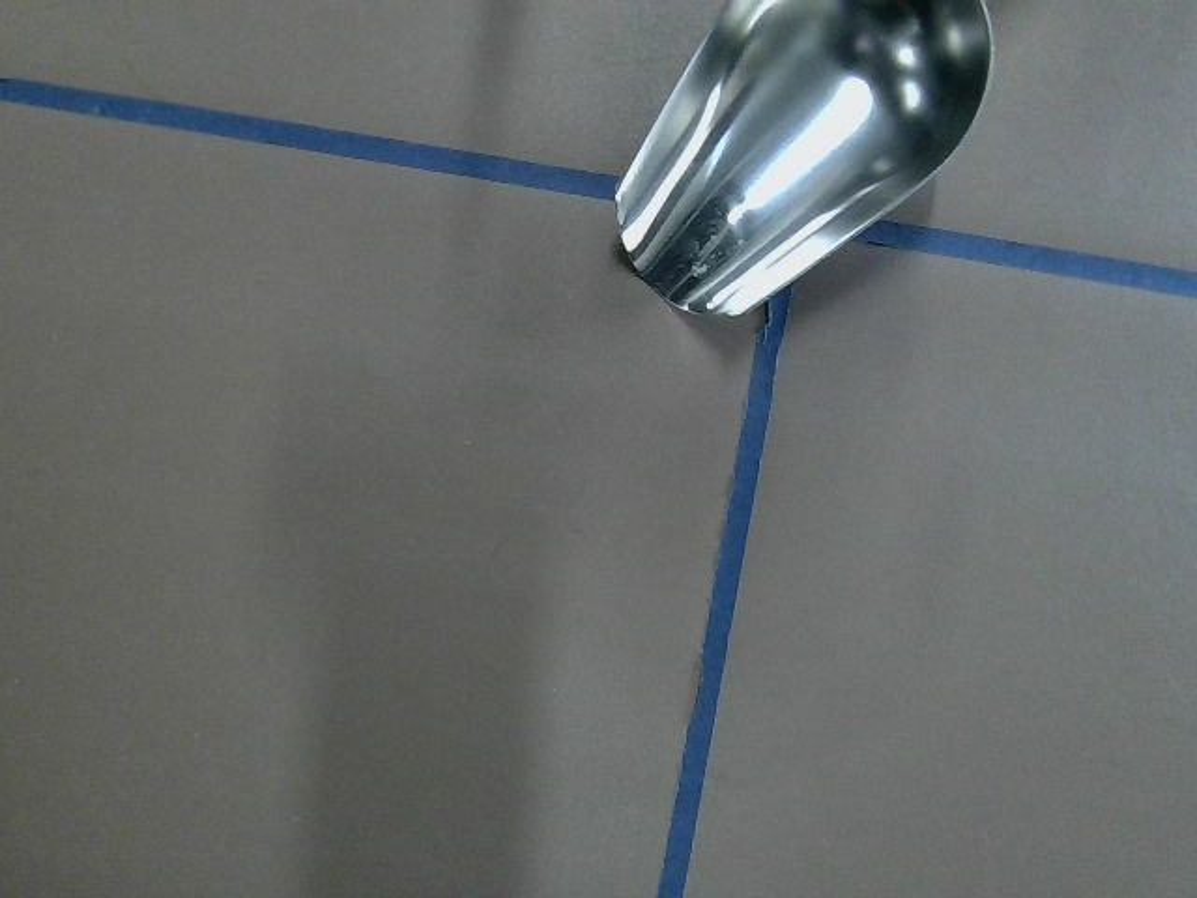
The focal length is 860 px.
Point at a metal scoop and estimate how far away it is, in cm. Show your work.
Pixel: (807, 133)
Edges: (686, 66), (905, 200)
Size in the image = √((905 − 686)² + (200 − 66)²) = 257 px
Physical size ≈ 9.5 cm
Depth = focal length × physical size / size in the image = 860 × 9.5 / 257 = 31.8 cm
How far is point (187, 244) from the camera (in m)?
0.356
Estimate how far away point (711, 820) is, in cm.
35.3
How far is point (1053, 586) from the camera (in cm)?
34.8
